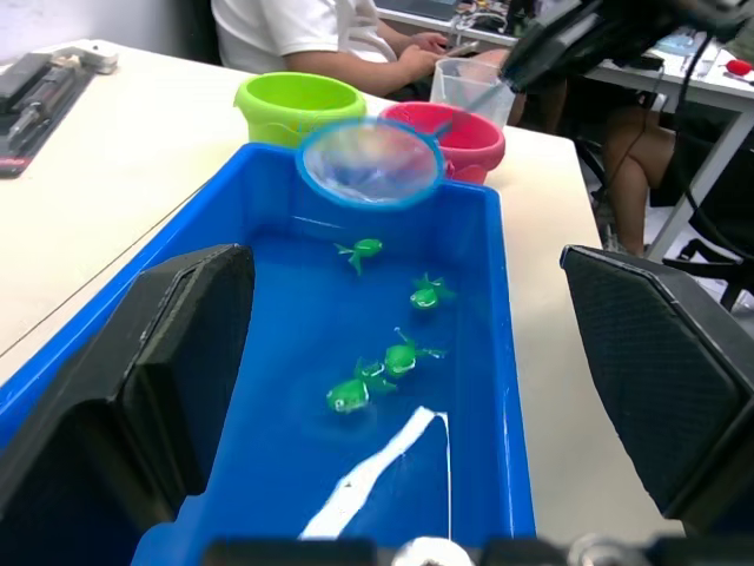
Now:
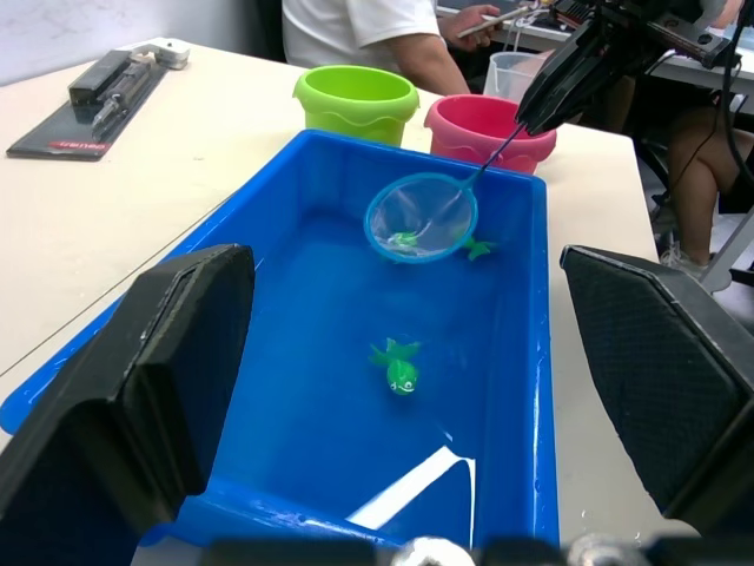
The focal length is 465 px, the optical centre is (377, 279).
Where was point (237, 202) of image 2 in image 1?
[178, 226]
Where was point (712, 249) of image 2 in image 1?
[645, 240]
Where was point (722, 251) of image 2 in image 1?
[656, 242]
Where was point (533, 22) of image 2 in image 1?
[472, 25]
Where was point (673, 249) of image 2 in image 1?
[611, 241]
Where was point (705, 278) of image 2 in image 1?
hidden
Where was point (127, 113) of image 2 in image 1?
[50, 124]
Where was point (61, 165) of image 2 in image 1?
out of view
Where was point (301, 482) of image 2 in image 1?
[264, 530]
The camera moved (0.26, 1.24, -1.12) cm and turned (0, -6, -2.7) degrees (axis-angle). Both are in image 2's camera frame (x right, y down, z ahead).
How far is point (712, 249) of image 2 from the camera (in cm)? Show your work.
Same point in image 1: (645, 240)
Lens distortion: small
Without the rotation = (645, 240) rotated by (0, 6, 2.7) degrees = (716, 252)
Shift in x = 716 - 712 = 4 px, too small to triangulate
Depth ≈ 136.0 cm
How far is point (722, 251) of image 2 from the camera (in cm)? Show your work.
Same point in image 1: (656, 242)
Lens distortion: small
Without the rotation = (656, 242) rotated by (0, 6, 2.7) degrees = (729, 255)
Shift in x = 729 - 722 = 7 px, too small to triangulate
Depth ≈ 126.4 cm
